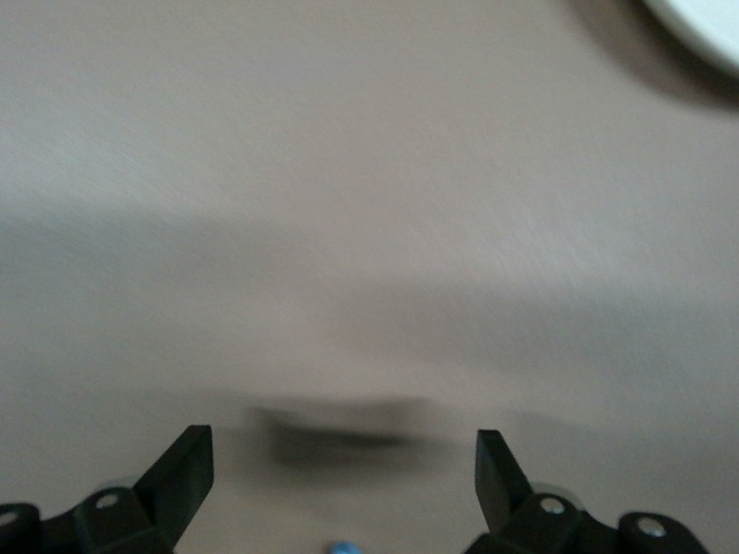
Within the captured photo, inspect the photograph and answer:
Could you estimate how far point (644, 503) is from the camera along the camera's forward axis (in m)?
0.19

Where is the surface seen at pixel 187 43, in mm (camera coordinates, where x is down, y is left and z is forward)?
(-88, 68, 163)

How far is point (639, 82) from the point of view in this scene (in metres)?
0.17

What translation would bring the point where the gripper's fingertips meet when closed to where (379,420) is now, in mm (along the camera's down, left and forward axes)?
(-7, -13, 13)

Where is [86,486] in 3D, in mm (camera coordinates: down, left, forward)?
(80, 112, 173)

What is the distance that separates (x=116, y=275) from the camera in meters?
0.17

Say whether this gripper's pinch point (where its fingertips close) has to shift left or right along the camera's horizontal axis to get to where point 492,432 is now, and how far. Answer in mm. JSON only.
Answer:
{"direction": "right", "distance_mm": 49}

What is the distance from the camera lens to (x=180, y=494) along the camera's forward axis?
12.6 cm

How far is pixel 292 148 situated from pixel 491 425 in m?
0.13

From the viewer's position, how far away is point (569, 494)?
0.18 m

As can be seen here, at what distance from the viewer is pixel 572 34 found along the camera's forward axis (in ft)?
0.56

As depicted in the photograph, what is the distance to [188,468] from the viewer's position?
5.17 inches

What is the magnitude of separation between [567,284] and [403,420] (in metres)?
0.09

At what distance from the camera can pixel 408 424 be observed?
178 millimetres

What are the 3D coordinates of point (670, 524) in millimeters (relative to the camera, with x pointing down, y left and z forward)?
(52, -64, 95)

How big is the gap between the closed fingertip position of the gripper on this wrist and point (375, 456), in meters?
0.02

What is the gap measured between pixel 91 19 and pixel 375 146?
0.366 ft

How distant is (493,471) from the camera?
12.7 centimetres

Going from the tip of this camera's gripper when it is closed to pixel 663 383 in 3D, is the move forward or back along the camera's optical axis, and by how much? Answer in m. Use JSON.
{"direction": "forward", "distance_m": 0.019}

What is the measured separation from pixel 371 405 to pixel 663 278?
0.13 meters

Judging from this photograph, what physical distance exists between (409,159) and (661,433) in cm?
15.3
